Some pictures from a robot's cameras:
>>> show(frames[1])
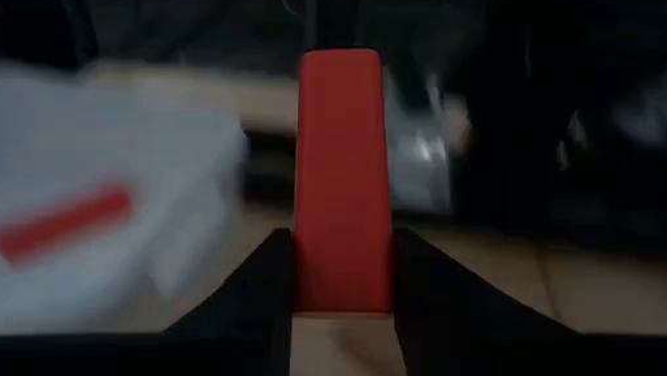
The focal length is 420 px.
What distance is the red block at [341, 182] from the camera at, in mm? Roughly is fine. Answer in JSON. {"estimate_mm": 106}
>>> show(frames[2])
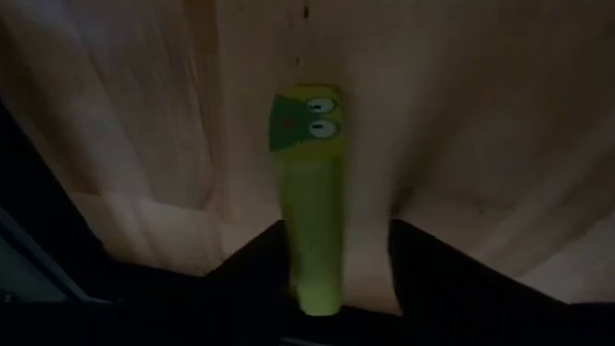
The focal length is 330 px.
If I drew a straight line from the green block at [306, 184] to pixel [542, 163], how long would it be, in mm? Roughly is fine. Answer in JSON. {"estimate_mm": 58}
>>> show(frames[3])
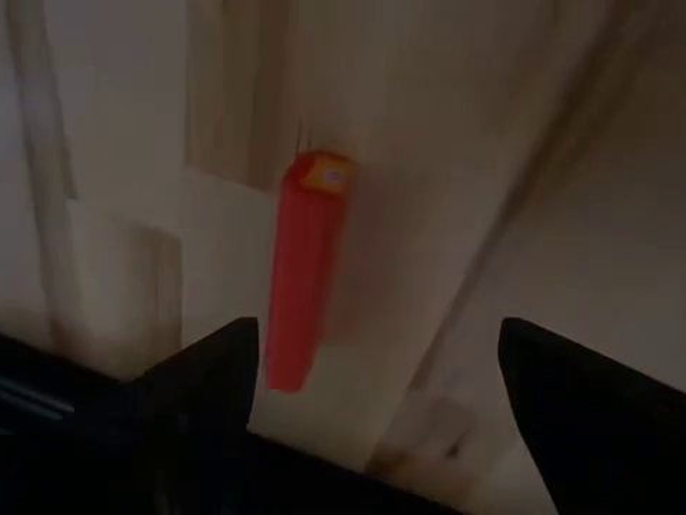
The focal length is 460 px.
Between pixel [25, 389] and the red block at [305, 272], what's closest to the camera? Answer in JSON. {"estimate": "red block at [305, 272]"}
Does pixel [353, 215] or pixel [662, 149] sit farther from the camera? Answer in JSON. {"estimate": "pixel [353, 215]"}
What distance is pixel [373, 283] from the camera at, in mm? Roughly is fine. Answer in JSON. {"estimate_mm": 143}
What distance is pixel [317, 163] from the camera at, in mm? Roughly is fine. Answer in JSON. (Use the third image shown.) {"estimate_mm": 117}
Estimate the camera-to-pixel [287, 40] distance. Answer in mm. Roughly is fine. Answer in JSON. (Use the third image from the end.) {"estimate_mm": 2441}
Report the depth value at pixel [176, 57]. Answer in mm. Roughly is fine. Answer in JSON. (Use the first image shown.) {"estimate_mm": 2226}
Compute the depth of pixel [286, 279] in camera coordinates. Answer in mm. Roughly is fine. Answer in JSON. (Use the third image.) {"estimate_mm": 123}
